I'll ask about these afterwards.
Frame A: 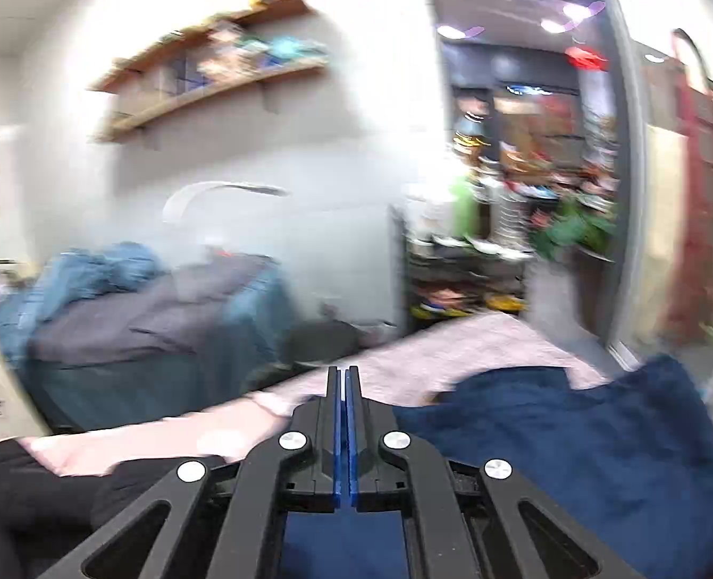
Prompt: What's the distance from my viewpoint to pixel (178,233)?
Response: ~5.4 feet.

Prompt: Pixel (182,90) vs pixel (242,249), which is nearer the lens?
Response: Pixel (182,90).

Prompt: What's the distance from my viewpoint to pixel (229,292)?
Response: ~3.6 feet.

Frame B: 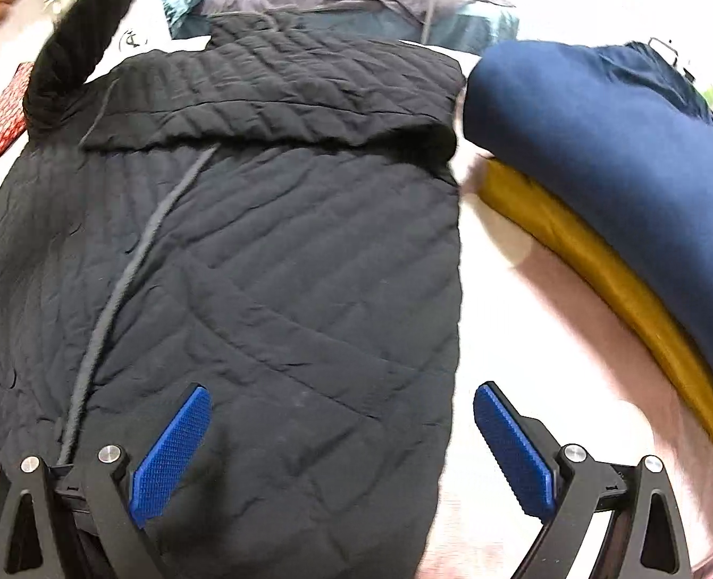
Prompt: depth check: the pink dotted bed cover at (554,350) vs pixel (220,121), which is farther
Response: Pixel (220,121).

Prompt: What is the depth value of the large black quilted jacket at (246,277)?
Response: ~0.6 feet.

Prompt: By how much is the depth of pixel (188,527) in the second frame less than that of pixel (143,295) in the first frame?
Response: 4.0 feet.

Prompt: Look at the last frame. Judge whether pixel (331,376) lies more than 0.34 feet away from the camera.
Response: Yep.

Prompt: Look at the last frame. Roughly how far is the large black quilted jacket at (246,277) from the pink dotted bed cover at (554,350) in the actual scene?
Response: ~0.7 feet.

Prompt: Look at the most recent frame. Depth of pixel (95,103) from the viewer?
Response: ~0.8 feet.

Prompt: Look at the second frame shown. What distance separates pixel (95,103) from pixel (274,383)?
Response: ~1.3 feet.

